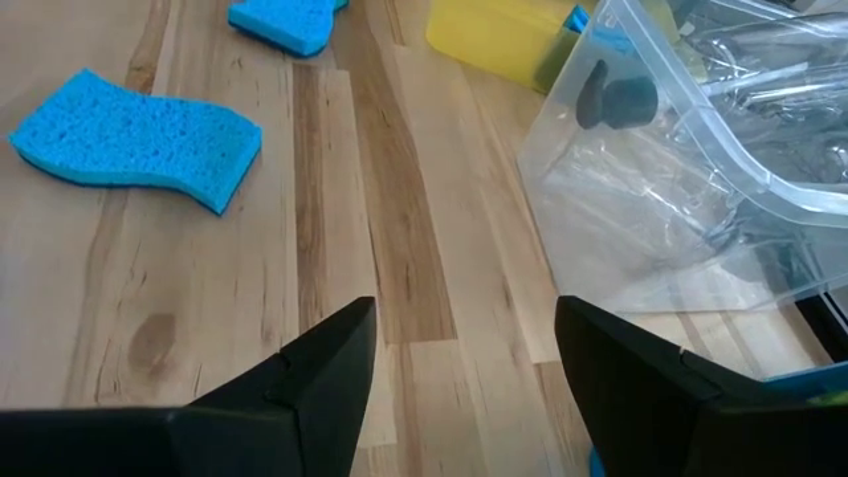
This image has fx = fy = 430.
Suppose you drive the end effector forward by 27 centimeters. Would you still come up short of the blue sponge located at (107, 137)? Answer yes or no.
no
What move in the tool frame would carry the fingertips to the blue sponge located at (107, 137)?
18.5 centimeters to the left; 2.7 centimeters up; 13.7 centimeters forward
